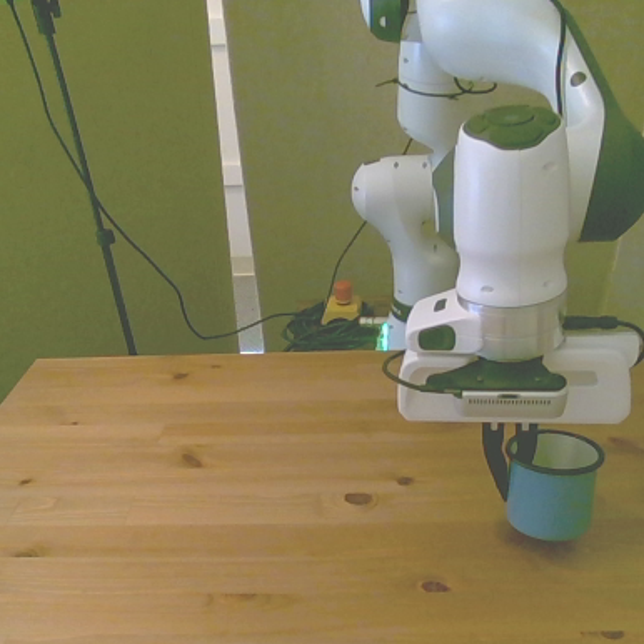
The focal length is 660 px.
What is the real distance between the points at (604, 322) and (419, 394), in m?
0.164
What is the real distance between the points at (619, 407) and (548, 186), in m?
0.205
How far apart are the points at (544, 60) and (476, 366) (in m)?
0.301
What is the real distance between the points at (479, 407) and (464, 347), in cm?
7.3
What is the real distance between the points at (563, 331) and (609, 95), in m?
0.218
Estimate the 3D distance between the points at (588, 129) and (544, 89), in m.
0.117
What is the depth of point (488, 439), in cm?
60.9
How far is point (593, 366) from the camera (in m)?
0.539
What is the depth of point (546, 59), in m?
0.610
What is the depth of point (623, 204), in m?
0.531
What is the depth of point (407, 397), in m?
0.595
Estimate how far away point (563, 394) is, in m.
0.559
